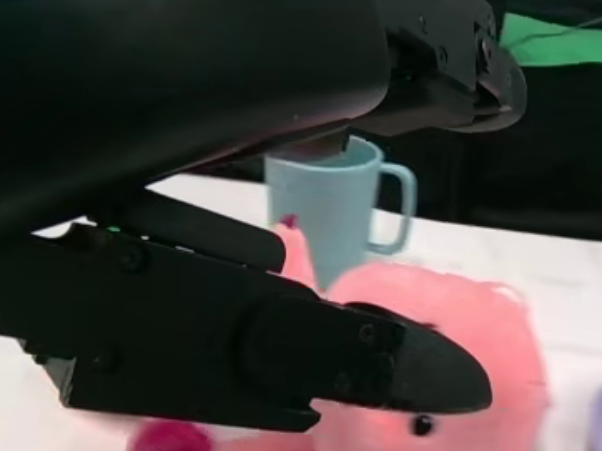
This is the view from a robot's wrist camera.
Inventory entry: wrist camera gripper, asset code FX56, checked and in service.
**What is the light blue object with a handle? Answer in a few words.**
A mug.

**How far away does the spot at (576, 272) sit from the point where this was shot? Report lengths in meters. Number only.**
0.536

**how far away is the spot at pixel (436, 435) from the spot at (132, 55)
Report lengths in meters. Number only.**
0.229

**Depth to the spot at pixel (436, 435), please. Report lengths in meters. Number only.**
0.259

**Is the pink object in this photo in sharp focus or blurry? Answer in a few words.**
It is blurry.

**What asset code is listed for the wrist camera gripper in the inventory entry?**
The asset code listed for the gripper is FX56.

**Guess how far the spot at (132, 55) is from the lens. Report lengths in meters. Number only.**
0.066

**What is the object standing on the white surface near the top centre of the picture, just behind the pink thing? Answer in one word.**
Mug

